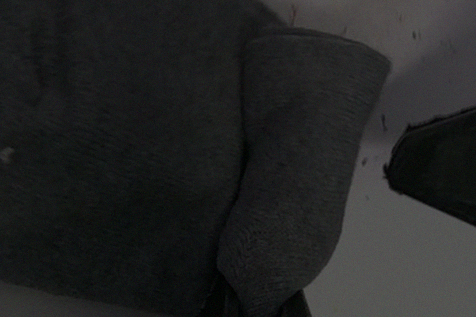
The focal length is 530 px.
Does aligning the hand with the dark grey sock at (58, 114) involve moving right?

no

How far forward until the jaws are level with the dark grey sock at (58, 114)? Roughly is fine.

9 millimeters

